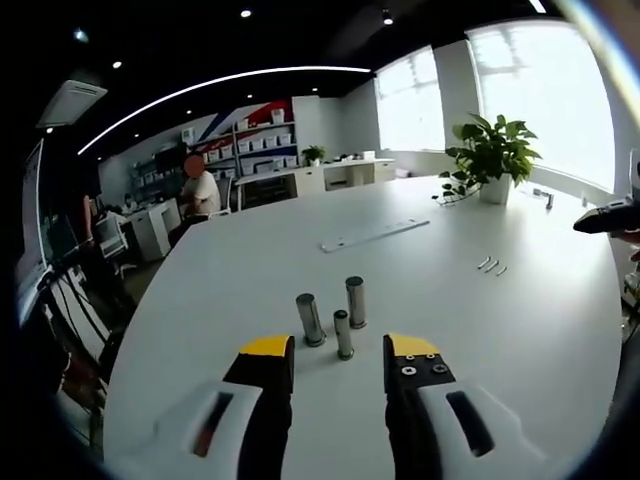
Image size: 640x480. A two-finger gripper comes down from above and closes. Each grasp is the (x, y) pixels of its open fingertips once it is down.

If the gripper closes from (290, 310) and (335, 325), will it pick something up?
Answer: Yes

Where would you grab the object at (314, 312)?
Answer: [[291, 324], [328, 316]]

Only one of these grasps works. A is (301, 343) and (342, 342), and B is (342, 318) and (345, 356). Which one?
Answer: B

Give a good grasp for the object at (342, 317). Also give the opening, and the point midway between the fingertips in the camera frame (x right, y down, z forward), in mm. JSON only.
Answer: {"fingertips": [[324, 341], [362, 328]], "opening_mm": 40, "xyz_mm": [10, 90, 195]}

